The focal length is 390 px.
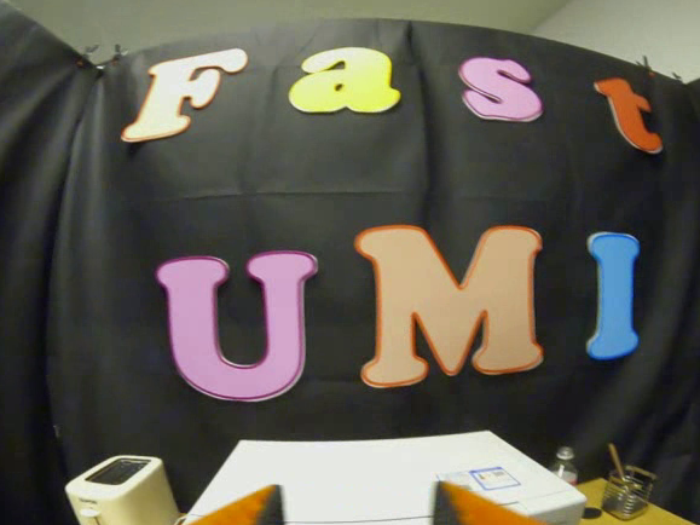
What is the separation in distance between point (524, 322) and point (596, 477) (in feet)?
1.541

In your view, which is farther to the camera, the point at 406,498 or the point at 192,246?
the point at 192,246

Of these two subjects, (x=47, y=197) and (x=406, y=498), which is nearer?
(x=406, y=498)

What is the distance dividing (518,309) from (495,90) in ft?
1.863

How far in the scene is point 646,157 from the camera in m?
0.757

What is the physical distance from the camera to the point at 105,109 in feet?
2.476

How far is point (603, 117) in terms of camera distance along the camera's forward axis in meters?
0.767

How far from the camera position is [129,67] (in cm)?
79.1

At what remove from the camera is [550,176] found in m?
0.724

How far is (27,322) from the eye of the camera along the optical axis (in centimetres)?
56.7

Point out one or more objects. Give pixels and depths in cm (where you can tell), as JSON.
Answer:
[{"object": "glass holder", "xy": [626, 492]}, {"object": "cream toaster", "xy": [121, 501], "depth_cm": 39.2}]

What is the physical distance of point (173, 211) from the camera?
699 millimetres

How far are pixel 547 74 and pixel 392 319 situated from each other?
812 millimetres

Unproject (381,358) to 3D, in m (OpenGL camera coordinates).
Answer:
(0.054, -0.185, -0.638)

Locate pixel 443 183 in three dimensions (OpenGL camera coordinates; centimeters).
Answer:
(17.7, 17.7, -71.7)

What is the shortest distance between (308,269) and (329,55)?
58.2 centimetres

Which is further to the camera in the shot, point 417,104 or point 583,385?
point 417,104

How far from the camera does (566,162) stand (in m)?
0.734
